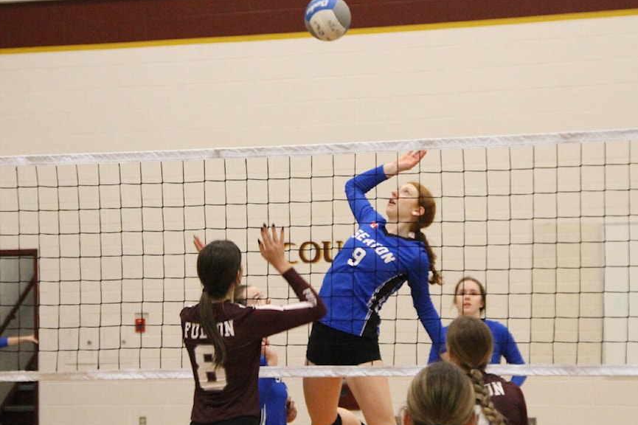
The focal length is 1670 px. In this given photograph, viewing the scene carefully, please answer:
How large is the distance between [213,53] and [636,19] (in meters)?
4.11

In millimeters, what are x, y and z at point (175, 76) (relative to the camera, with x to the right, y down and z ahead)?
(-1416, -1340, 16423)

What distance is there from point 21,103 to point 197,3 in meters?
2.06

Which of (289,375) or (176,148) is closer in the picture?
(289,375)

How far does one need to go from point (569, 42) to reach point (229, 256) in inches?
337

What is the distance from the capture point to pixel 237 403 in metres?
7.58

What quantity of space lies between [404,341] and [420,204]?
18.1 ft

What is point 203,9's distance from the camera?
16518 mm

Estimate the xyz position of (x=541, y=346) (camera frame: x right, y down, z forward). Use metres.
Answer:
(2.02, 1.22, 15.12)

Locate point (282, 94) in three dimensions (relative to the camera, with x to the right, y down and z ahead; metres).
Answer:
(-0.36, -1.14, 16.10)

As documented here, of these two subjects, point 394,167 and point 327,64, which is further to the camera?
point 327,64

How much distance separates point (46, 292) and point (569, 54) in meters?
5.67

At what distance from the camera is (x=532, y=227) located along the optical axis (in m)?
14.8

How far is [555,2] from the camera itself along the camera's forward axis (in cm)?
1555

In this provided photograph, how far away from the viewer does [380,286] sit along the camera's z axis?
10.4 metres

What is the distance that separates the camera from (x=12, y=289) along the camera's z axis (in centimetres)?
1957

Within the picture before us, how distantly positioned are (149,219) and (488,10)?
383 cm

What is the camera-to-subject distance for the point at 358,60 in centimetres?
1593

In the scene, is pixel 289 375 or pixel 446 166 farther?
pixel 446 166

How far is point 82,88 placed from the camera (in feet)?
54.7

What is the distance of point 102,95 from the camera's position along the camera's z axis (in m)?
16.6
